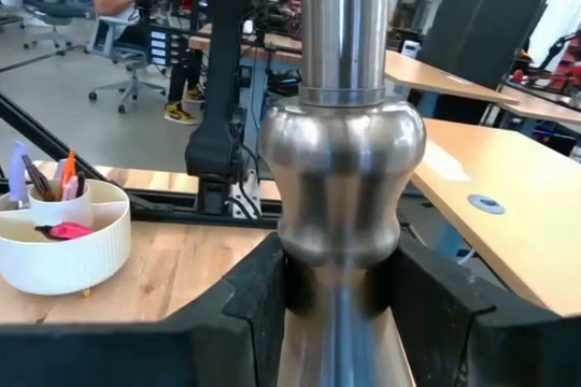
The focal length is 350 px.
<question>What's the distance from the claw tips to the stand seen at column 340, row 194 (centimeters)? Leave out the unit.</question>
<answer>3.8</answer>
